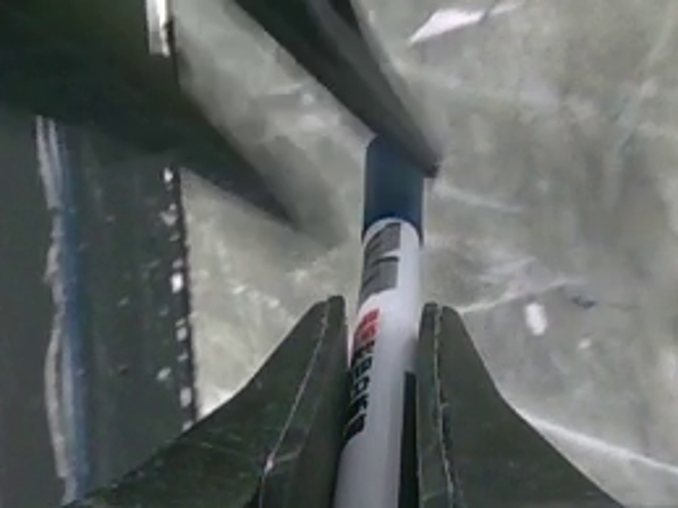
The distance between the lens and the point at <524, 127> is 27 cm.
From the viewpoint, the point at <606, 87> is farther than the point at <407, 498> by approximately 14 cm.
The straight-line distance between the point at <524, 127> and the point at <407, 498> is 17 cm.
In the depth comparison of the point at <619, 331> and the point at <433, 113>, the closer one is the point at <619, 331>.
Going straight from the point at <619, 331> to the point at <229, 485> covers 18 cm.
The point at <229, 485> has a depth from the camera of 9 cm.
